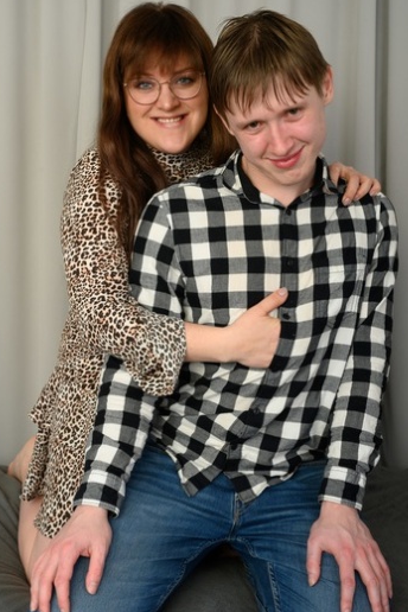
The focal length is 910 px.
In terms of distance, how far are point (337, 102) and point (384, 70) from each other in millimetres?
179

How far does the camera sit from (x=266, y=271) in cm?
171

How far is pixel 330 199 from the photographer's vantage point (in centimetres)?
177

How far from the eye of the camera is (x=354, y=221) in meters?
1.77

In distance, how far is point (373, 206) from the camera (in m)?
1.81

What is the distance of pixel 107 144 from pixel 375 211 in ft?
1.84

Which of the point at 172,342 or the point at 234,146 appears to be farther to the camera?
the point at 234,146

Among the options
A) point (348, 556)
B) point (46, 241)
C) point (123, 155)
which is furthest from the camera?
point (46, 241)

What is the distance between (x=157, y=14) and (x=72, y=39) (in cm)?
68

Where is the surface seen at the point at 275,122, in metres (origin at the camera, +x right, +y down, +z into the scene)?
(0.13, -0.32, 1.60)

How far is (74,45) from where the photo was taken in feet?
8.04

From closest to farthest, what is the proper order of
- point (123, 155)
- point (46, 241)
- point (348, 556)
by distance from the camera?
point (348, 556)
point (123, 155)
point (46, 241)

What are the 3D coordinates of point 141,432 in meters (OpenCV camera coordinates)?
(-0.11, 0.23, 1.68)

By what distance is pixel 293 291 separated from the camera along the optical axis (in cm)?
171

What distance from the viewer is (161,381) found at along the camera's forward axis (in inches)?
64.5

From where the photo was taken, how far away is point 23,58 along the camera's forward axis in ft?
8.10

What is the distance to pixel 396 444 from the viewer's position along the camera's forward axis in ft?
8.76

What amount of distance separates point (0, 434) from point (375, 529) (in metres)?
1.13

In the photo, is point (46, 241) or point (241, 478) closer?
point (241, 478)

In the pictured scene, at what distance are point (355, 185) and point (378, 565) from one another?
717 millimetres

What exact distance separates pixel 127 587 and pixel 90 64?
1408mm

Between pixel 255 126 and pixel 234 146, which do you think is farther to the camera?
pixel 234 146

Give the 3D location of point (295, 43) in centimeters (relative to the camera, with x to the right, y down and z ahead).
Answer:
(16, -46, 160)
